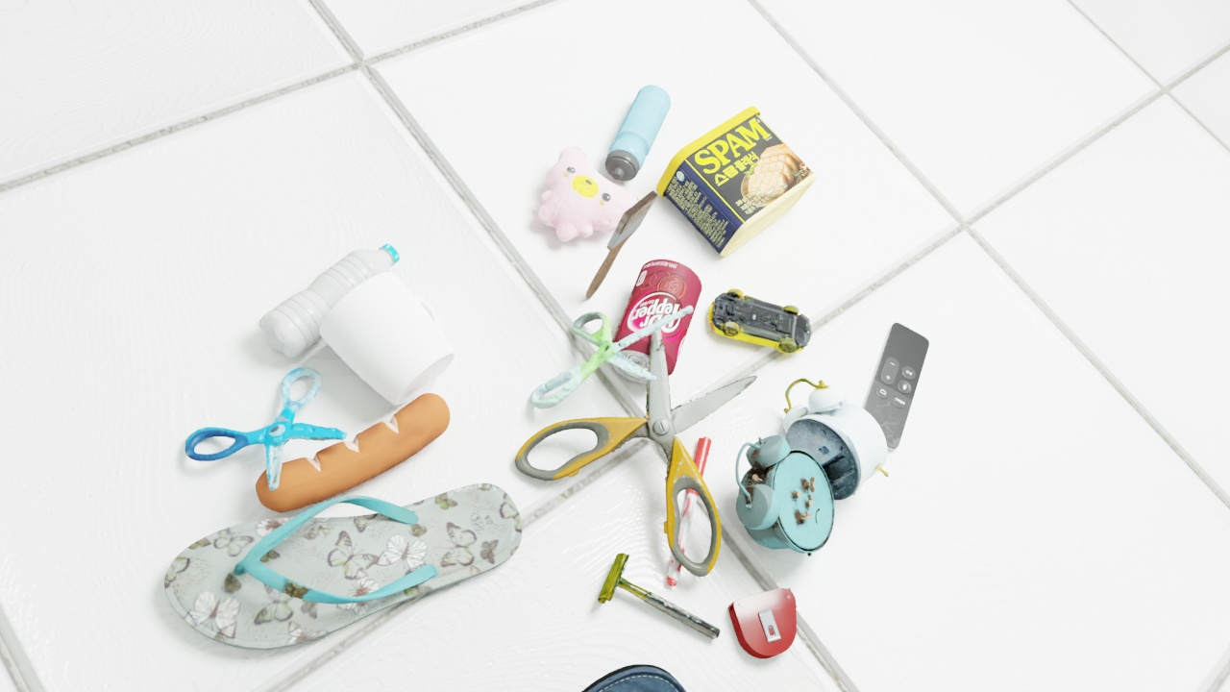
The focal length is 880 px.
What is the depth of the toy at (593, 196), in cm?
88.7
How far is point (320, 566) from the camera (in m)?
0.648
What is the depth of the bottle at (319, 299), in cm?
77.6
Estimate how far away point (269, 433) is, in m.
0.699
